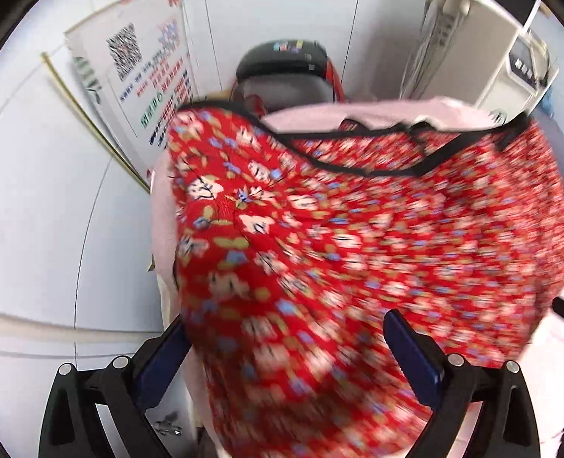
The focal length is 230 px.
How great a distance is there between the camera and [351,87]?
994 millimetres

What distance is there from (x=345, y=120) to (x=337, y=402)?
11.51 inches

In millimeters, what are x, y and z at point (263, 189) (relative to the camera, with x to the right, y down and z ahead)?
(-9, -19, 115)

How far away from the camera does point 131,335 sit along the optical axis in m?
0.434

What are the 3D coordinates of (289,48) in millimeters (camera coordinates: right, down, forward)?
(18, -656, 658)

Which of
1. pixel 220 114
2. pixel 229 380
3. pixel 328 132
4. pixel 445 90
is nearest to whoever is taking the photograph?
pixel 229 380

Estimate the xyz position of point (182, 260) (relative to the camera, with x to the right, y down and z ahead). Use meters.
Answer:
(-0.042, 0.013, 0.091)

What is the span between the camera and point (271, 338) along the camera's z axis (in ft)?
0.285

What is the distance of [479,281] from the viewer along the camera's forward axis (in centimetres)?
12.1

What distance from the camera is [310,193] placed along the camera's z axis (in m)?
0.140

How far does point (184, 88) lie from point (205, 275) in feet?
3.053

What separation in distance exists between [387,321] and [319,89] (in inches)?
34.24

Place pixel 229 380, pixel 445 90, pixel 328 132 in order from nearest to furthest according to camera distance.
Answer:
pixel 229 380, pixel 328 132, pixel 445 90

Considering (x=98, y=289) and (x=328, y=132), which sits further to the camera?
(x=98, y=289)

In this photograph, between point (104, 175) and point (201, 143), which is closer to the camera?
point (201, 143)

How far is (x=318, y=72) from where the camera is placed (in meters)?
0.658

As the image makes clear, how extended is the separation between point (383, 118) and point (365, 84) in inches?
34.17

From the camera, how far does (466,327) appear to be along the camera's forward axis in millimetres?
115

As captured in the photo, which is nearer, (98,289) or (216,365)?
(216,365)

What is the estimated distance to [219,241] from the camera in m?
0.092

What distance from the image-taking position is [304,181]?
142mm

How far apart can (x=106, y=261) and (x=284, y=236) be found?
0.473 metres

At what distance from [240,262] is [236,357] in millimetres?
40
